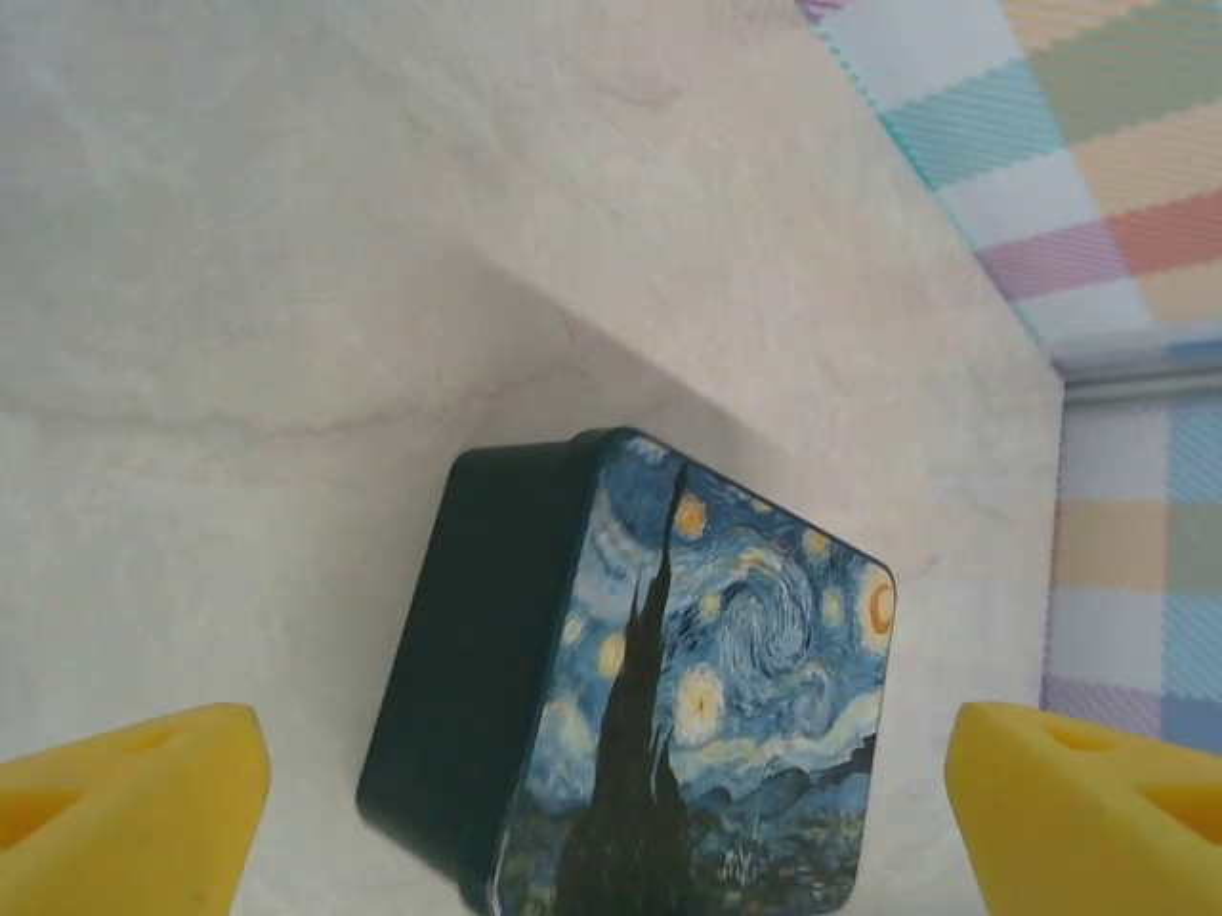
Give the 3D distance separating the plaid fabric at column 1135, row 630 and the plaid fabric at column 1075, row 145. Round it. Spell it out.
Forty-four centimetres.

